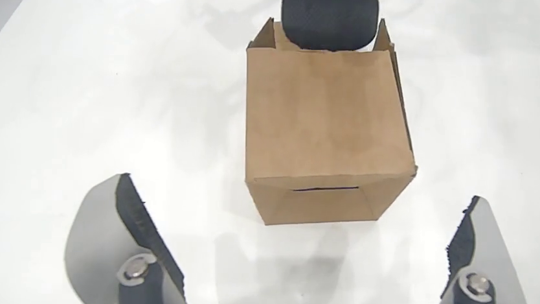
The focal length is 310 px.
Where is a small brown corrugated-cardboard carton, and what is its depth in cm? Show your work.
Location: (327, 130)
Edges: (246, 121), (406, 121)
Span in pixels = 406 - 246 = 160 px
Actual span ~ 8.2 cm
Depth = focal length * actual span / span in pixels = 310 * 8.2 / 160 = 15.9 cm
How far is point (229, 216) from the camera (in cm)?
21.6
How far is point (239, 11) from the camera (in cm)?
28.7
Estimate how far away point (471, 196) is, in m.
0.234
